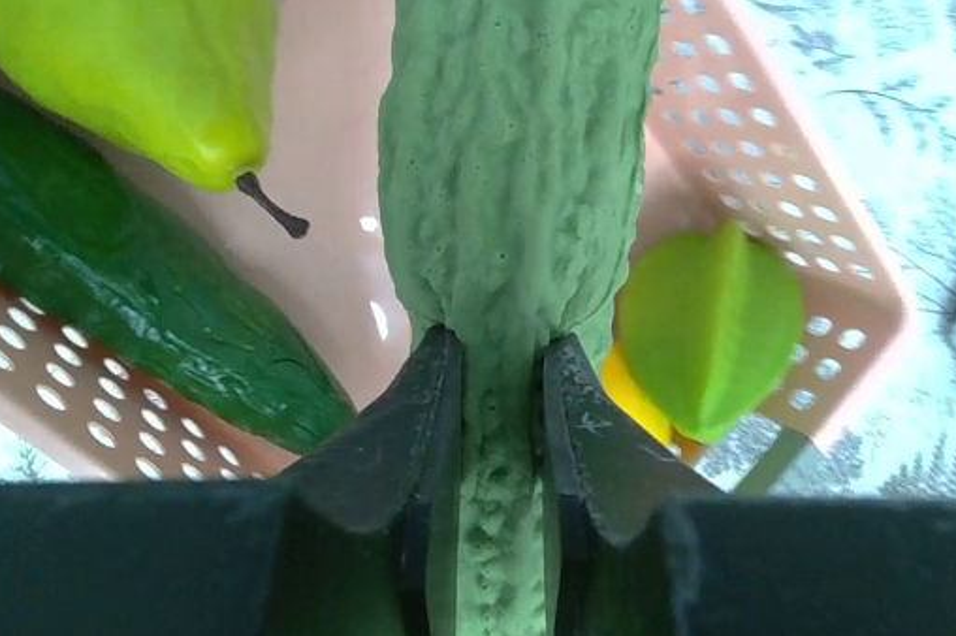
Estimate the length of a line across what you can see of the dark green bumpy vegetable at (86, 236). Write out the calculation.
Physical size ≈ 3.9 cm
Endpoints: (40, 306), (124, 181)
Size in the image = √((124 - 40)² + (306 - 181)²) = 151 px
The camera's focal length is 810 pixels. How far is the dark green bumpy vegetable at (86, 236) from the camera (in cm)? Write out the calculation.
Depth = focal length · physical size / size in the image = 810 · 3.9 / 151 = 20.9 cm
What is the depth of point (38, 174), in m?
0.20
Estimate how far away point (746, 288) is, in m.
0.28
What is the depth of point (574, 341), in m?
0.13
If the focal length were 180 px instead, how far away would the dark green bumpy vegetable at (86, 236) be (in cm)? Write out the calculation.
Depth = focal length · physical size / size in the image = 180 · 3.9 / 151 = 4.6 cm
